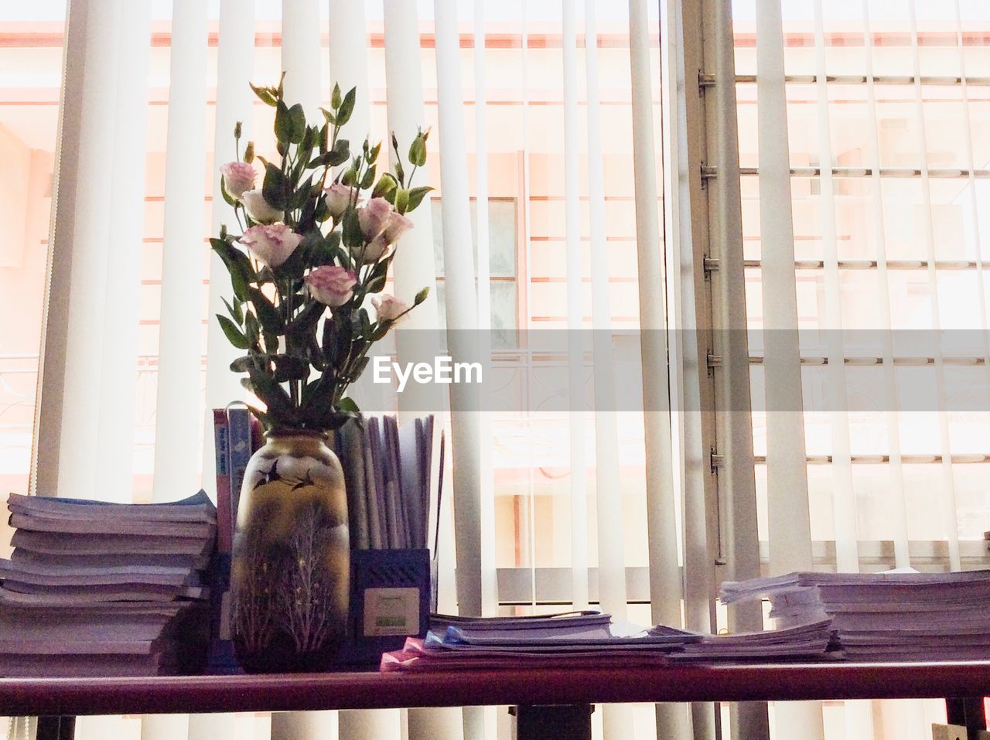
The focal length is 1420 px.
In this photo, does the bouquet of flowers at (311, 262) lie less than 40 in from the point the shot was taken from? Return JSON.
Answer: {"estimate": false}
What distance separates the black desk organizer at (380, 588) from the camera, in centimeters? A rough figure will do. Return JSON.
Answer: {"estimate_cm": 164}
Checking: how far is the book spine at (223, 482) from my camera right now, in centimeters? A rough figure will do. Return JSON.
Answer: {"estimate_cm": 168}
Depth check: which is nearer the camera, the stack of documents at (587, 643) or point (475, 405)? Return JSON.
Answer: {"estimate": "stack of documents at (587, 643)"}
